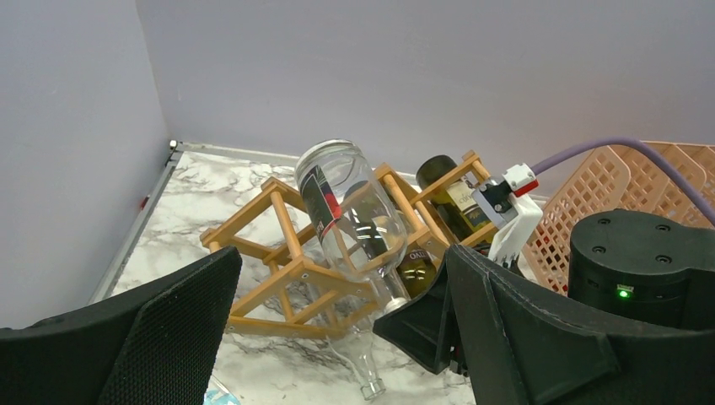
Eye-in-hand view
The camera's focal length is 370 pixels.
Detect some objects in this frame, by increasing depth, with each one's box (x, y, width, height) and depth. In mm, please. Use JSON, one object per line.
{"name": "dark wine bottle", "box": [345, 181, 44, 79], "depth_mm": 381}
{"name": "wooden wine rack", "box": [201, 151, 296, 188], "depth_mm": 515}

